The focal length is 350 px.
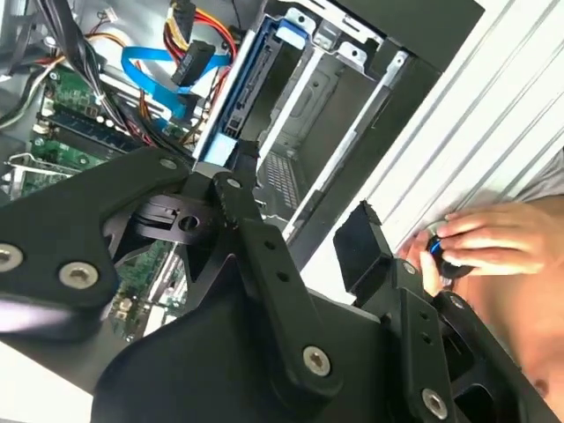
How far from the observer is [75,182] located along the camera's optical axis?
0.259ft

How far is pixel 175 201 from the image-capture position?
0.097 metres

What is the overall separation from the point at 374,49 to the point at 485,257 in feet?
1.031

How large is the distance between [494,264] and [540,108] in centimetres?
18.6

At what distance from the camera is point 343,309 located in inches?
3.45

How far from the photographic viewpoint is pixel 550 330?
0.572m

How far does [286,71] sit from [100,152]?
0.782ft

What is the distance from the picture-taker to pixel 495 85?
377 millimetres

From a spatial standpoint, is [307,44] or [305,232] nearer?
[307,44]

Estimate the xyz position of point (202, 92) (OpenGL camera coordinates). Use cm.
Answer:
(-7.9, 11.9, -35.3)

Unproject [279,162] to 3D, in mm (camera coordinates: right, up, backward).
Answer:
(0, 48, -355)

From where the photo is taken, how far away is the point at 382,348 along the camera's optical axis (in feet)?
0.270

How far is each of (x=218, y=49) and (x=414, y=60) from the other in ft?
0.688

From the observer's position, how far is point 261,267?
0.077m

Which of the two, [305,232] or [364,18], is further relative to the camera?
[305,232]

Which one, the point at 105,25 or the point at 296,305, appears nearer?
the point at 296,305

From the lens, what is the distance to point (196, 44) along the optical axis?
16.5cm

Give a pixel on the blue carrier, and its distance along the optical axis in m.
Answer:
[256,79], 0.209 m
